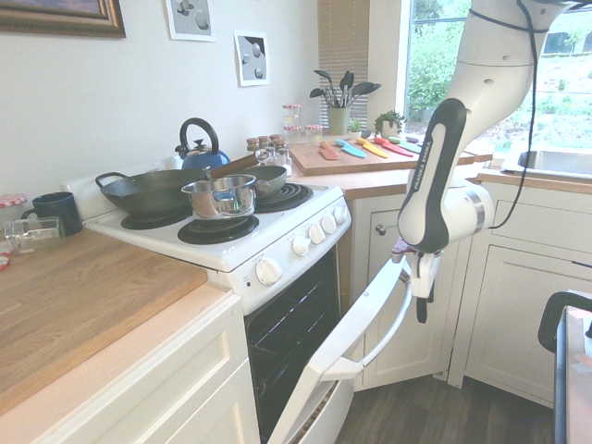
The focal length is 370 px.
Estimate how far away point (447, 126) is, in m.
0.550
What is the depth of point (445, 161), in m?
0.560
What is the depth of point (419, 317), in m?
0.808
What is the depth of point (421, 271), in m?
0.715
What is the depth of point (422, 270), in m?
0.714
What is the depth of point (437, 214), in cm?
59.0
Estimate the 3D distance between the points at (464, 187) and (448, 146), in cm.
13.5
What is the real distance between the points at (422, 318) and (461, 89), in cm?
48.7
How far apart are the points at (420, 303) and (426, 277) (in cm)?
9.4
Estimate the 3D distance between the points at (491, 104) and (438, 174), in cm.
11.9
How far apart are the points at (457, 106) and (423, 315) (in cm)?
46.0
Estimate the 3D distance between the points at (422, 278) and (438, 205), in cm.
19.1
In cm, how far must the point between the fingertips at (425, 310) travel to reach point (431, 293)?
4.6
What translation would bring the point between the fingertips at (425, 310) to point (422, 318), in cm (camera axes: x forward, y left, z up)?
-4.4, 2.4, -0.8
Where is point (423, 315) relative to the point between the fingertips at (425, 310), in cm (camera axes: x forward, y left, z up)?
-5.0, 2.4, 0.0
